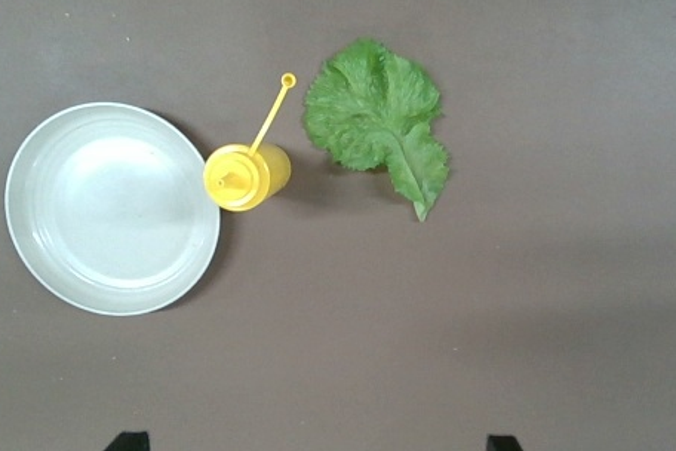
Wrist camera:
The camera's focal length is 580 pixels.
Measure the leaf located at column 372, row 103 to the yellow squeeze bottle located at column 243, row 177, straight line. Report lengths in inches.
6.6 inches
For a two-finger grasp, how wide is the leaf in inches?
5.6 inches
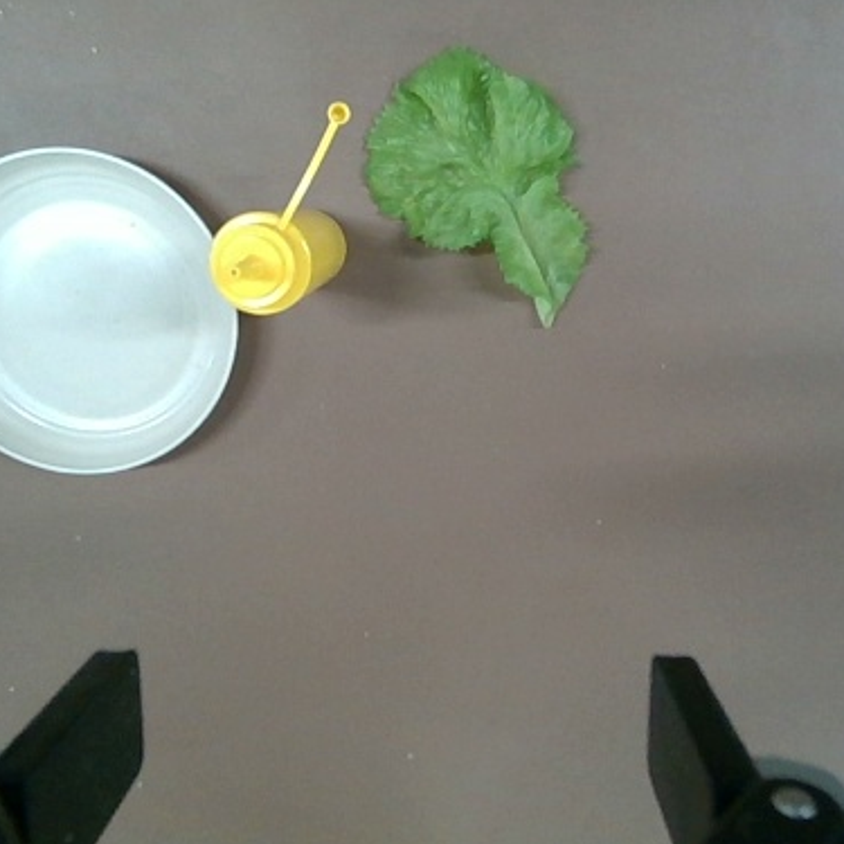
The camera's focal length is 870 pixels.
Measure the leaf located at column 471, row 142 to the yellow squeeze bottle located at column 271, row 259, straight line. Report lengths in inches.
6.7 inches
